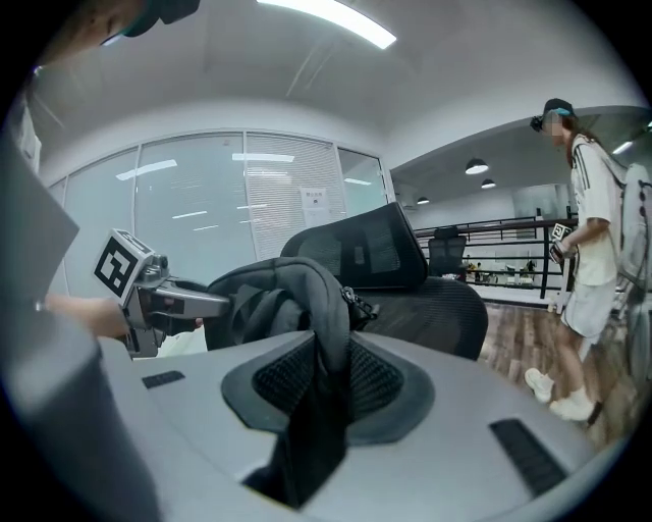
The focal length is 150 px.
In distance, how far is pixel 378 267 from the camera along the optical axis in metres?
0.277

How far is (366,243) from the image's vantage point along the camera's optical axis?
0.980ft

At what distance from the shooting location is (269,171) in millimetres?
1374

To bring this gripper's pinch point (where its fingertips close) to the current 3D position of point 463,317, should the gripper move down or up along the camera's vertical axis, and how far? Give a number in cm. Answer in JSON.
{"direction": "down", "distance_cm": 4.0}

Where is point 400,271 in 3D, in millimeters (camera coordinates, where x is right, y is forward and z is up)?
(118, 240, -25)

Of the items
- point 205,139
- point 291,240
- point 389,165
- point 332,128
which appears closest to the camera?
point 291,240

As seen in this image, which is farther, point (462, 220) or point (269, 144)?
point (462, 220)

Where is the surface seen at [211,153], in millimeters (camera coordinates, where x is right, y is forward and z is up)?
(-1124, 1083, 984)

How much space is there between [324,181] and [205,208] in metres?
1.272

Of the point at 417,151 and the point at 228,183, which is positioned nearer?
the point at 228,183

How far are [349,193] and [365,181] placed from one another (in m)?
0.391

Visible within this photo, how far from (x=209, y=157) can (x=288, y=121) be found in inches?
39.32

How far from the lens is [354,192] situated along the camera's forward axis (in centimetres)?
195.9

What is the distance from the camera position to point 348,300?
0.346ft

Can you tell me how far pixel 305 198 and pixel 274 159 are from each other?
527 millimetres

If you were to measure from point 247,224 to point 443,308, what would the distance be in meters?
1.480

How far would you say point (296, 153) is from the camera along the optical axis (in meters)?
1.517

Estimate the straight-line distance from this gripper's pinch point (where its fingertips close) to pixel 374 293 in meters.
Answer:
0.212

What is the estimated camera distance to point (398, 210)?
23.0 cm

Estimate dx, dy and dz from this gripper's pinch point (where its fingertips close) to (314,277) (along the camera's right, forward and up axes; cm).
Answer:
(-0.5, 0.9, 3.7)

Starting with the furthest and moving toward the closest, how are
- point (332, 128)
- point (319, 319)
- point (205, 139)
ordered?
point (332, 128) > point (205, 139) > point (319, 319)

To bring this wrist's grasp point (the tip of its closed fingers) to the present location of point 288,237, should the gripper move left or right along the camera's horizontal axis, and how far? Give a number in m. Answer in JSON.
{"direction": "left", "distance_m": 0.395}

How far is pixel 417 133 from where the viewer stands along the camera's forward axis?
1705 mm

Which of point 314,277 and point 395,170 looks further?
point 395,170

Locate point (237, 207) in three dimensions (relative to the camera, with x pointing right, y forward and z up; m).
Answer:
(-0.832, 1.243, 0.448)

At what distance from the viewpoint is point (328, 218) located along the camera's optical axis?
1.714 m

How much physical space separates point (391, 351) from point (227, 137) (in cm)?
195.1
